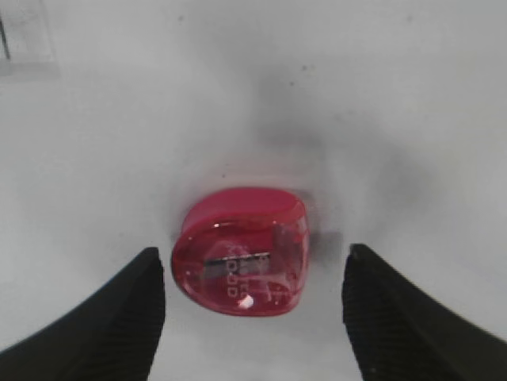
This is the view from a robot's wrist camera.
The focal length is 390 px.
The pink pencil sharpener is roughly 3.9 cm across.
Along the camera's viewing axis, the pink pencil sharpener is 11.1 cm out.
